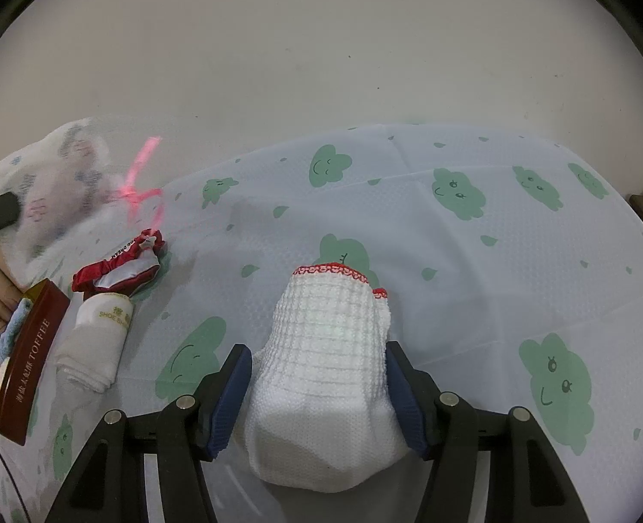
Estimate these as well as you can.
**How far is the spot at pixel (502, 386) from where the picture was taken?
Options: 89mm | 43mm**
89mm

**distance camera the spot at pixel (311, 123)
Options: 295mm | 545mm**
295mm

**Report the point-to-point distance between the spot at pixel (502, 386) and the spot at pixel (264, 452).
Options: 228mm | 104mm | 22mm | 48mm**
104mm

